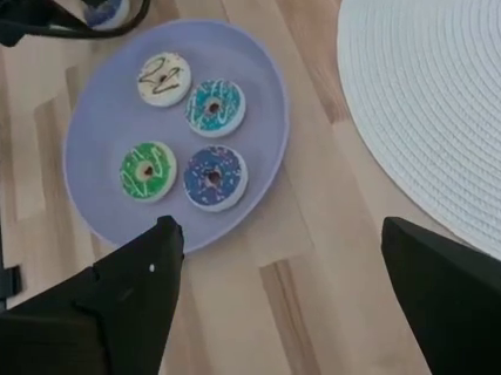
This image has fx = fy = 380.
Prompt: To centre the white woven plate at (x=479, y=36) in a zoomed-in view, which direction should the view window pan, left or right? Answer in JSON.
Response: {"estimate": "right"}

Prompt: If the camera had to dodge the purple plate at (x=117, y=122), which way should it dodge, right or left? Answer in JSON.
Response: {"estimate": "right"}

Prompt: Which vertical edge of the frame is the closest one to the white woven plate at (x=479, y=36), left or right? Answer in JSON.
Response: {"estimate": "right"}

